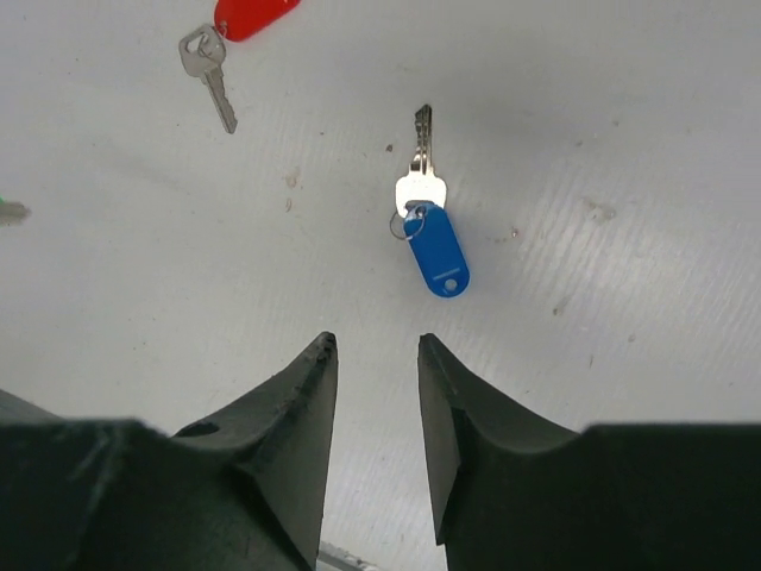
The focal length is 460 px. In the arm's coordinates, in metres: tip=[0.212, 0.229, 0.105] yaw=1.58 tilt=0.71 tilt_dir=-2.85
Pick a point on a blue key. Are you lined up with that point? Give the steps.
Blue key: at (436, 249)
Spot straight below the gripper: (420, 289)
Offset right in the image: about 0.008 m
Offset up in the image: about 0.022 m
Image right, in the arm's axes = (cos(yaw), sin(yaw)) = (cos(1.58), sin(1.58)) = (-0.009, 1.000)
Image up, in the arm's axes = (-sin(yaw), cos(yaw)) = (-1.000, -0.009)
Move = offset right * image right + offset up * image up = 0.008 * (-0.009, 1.000) + 0.022 * (-1.000, -0.009) = (-0.022, 0.008) m
Goal = tip + move = (0.212, 0.229) + (-0.022, 0.008) = (0.190, 0.237) m
Length of the move = sqrt((-0.022)^2 + 0.008^2) = 0.023 m
Lined up (within 0.02 m)? 0.023 >= 0.02, so no
